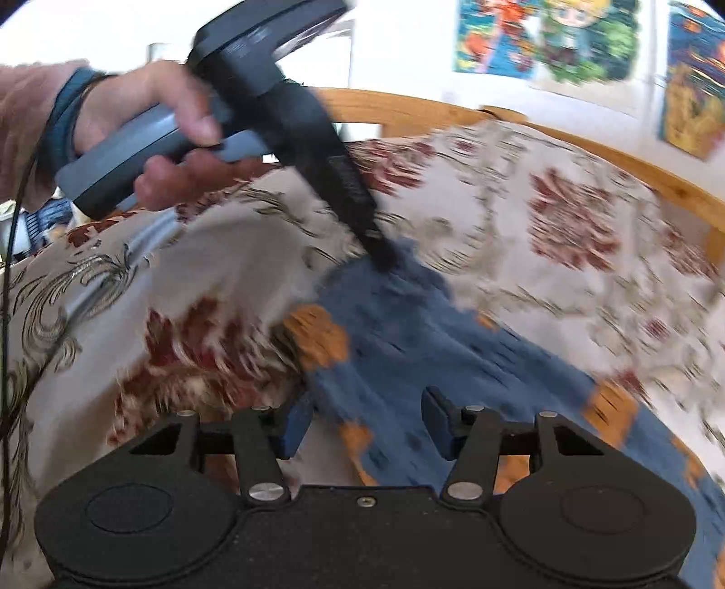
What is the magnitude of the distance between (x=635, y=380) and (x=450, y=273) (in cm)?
21.8

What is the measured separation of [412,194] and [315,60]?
130.8 cm

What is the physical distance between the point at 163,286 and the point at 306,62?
1.503 metres

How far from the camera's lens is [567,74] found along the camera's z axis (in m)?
0.508

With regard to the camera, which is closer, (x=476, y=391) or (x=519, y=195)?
(x=476, y=391)

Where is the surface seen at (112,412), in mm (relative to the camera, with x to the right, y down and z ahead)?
(-161, 64, 162)

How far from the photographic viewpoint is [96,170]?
0.117m

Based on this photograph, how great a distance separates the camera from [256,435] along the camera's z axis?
75 millimetres

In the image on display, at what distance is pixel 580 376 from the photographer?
213mm

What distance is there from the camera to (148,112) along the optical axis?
12.0 cm

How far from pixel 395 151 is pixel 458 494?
39.6 cm

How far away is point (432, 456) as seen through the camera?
17.6 centimetres

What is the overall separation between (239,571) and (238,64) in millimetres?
164

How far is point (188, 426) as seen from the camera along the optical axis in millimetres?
73

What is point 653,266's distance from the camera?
0.363 m

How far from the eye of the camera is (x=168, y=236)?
221 millimetres

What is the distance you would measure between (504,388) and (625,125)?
0.667 m

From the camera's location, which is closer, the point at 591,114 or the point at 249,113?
the point at 249,113

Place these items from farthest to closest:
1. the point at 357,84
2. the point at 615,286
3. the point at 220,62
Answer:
the point at 357,84 → the point at 615,286 → the point at 220,62

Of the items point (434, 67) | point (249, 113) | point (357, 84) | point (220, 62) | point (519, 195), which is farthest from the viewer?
point (357, 84)

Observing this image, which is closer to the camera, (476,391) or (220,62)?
(220,62)

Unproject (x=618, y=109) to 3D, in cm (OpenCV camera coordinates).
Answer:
(51.9, -41.9, 45.7)

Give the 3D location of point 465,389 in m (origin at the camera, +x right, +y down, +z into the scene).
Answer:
(0.062, 0.049, 0.203)
